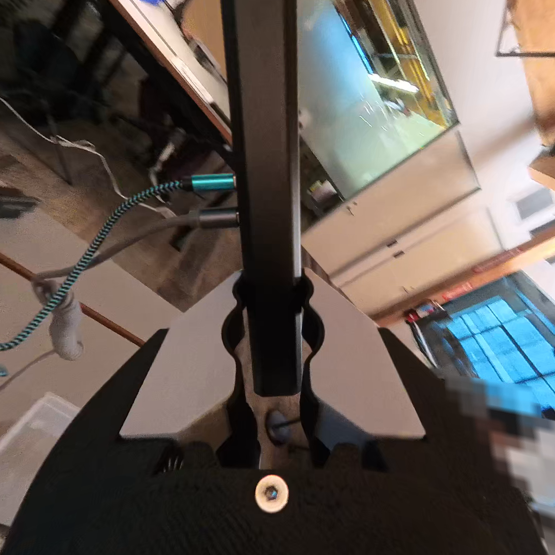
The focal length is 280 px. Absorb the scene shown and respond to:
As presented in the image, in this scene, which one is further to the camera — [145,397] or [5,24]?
[5,24]

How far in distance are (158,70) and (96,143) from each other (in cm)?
86.3

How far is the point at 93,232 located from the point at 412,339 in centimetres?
413.1

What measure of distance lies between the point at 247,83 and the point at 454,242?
507.5 cm

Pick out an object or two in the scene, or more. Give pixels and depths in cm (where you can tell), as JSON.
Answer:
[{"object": "white tie", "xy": [64, 328]}, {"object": "long black hub", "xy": [265, 178], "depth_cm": 10.2}, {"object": "teal plug", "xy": [212, 182], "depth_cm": 12.9}, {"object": "grey plug", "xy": [218, 219], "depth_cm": 13.3}]

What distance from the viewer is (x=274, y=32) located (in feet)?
0.296

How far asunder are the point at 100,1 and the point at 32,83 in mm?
720

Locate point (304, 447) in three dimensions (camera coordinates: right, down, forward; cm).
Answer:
(20.2, 127.0, 202.0)

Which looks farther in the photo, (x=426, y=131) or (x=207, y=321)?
(x=426, y=131)

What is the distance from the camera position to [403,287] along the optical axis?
4954 millimetres

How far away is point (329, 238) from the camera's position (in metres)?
4.458

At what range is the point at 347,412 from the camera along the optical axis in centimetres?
6.6

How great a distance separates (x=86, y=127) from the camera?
2.016m

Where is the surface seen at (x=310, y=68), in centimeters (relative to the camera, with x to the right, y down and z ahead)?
(36.5, -226.1, 328.1)

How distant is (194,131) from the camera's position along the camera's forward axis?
5.376 ft

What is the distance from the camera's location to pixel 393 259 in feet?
15.045

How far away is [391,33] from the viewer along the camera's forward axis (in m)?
3.194

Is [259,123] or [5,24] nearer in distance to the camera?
[259,123]
